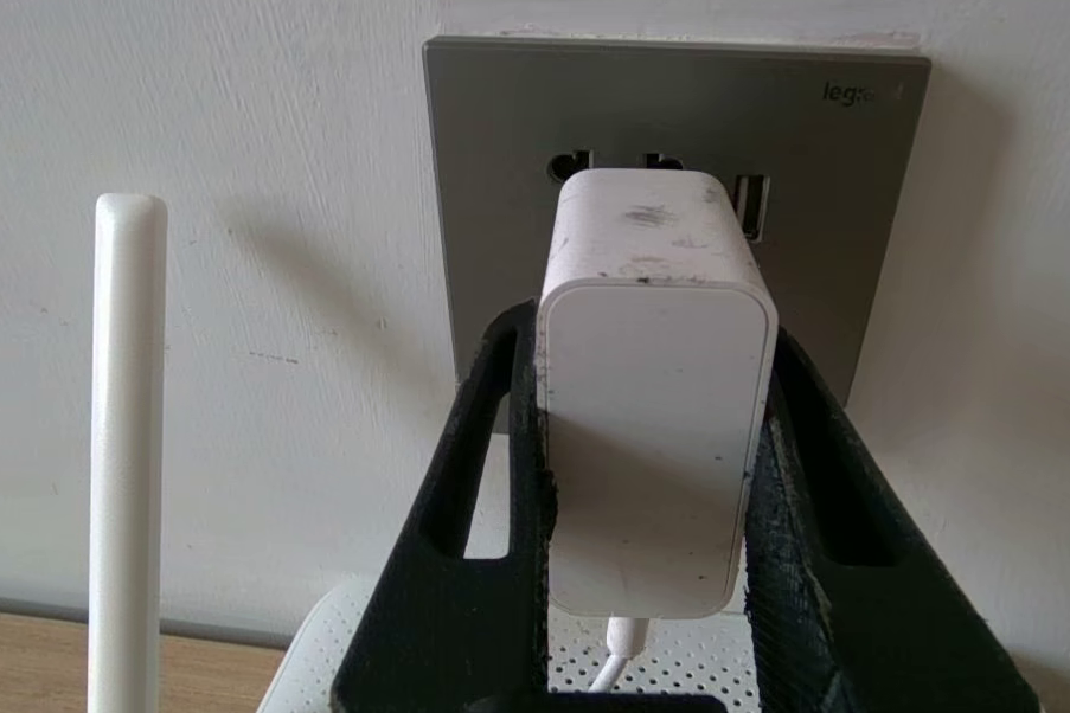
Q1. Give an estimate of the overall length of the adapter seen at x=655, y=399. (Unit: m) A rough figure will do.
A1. I'd put the adapter seen at x=655, y=399 at 0.07 m.

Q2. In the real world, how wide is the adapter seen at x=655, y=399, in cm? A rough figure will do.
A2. I'd put it at 3 cm.

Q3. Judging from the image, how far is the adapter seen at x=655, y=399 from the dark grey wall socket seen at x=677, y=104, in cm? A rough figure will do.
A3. My estimate is 5 cm.

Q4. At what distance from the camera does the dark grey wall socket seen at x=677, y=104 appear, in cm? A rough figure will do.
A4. Looks like 13 cm.

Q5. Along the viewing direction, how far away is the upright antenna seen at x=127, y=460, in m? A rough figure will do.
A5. 0.15 m or so.

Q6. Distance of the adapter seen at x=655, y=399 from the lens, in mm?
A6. 100 mm, roughly.

